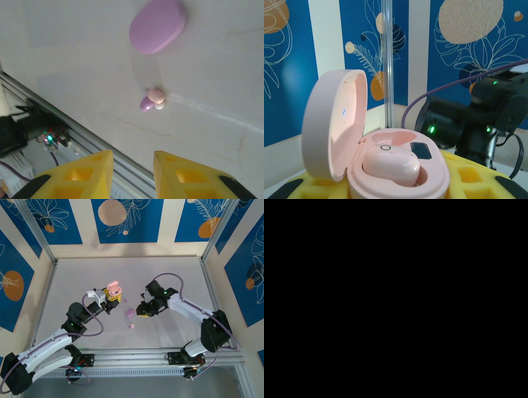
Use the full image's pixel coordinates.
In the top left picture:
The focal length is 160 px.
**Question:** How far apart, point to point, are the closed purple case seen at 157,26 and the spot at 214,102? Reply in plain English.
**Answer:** The distance of the closed purple case seen at 157,26 from the spot at 214,102 is about 9.6 centimetres.

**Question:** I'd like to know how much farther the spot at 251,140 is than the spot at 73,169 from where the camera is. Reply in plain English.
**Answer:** The spot at 251,140 is more remote from the camera than the spot at 73,169 by 8.7 centimetres.

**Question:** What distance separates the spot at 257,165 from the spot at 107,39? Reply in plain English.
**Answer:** The spot at 257,165 and the spot at 107,39 are 22.7 centimetres apart.

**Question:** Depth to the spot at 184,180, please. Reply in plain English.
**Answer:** The camera sees the spot at 184,180 at a depth of 7.2 centimetres.

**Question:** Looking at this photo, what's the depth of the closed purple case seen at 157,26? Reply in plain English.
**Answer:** The closed purple case seen at 157,26 is at a depth of 15.0 centimetres.

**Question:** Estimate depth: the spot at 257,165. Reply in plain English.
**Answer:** The camera depth at the spot at 257,165 is 16.2 centimetres.

